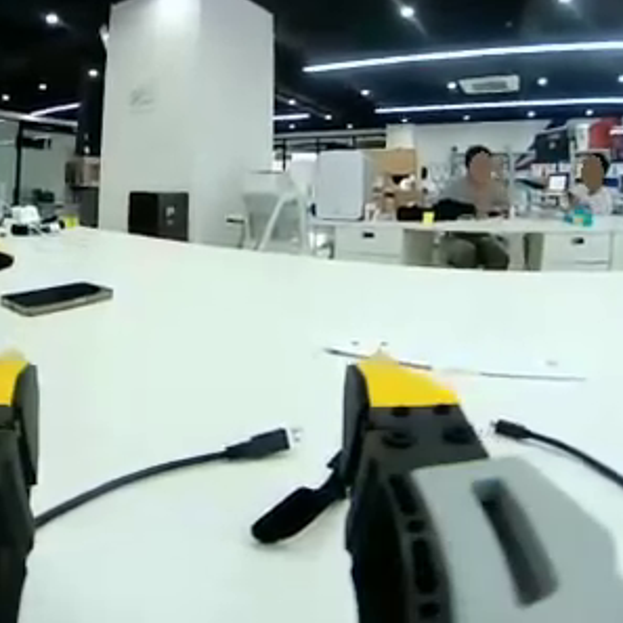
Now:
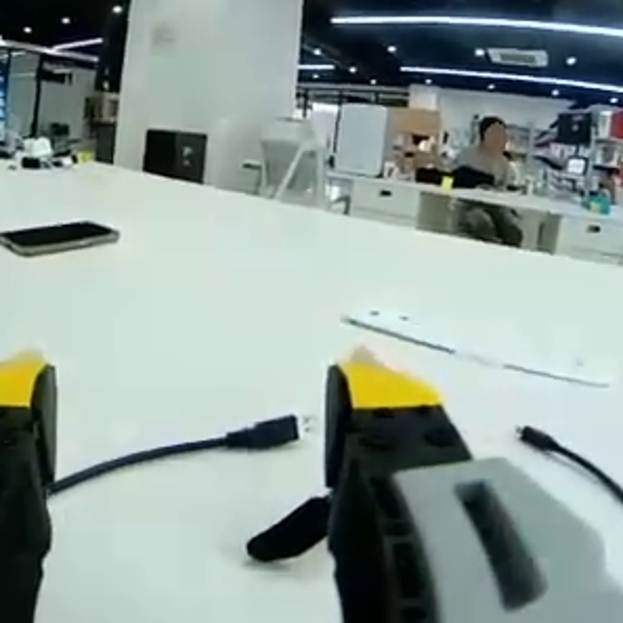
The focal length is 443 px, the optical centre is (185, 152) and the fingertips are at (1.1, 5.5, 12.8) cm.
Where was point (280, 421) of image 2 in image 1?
[272, 434]
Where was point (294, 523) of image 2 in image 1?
[290, 507]
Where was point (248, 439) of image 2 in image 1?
[244, 451]
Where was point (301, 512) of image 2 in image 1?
[294, 498]
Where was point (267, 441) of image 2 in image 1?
[262, 451]
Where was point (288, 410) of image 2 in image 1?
[278, 424]
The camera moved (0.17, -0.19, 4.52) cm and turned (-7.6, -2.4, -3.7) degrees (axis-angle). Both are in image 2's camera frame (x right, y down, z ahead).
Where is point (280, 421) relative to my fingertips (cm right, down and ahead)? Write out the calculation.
Match in image 1: (272, 434)
Lens distortion: too large to triangulate
Estimated depth: about 22.1 cm
Right of the camera: about 5.6 cm
Down from the camera: about 15.8 cm
Offset = (right, down, depth) - fingertips = (5.6, 15.8, 22.1) - (1.1, 5.5, 12.8) = (4.5, 10.3, 9.3) cm
Would the fingertips close on that exact spot? no
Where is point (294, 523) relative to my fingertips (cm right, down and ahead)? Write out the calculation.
Match in image 1: (290, 507)
Lens distortion: large, but it mostly cancels out here
With the camera's turn undone = (290, 507) rotated by (7.6, 2.4, 3.7) degrees = (280, 428)
Shift in y = 428 - 523 = -95 px
Pixels from centre = 428 - 152 = 276 px
Depth = (focal length * move down - pixels from centre * move ahead) / shift = (443 * (-0.19) - 276 * 4.52) / (-95) = (-84.17 - 1247.52) / (-95) = -1331.69 / (-95) = 14.0 cm
Right of the camera: about 4.8 cm
Down from the camera: about 16.4 cm
Offset = (right, down, depth) - fingertips = (4.8, 16.4, 14.0) - (1.1, 5.5, 12.8) = (3.7, 10.9, 1.2) cm
Would the fingertips close on that exact spot? no
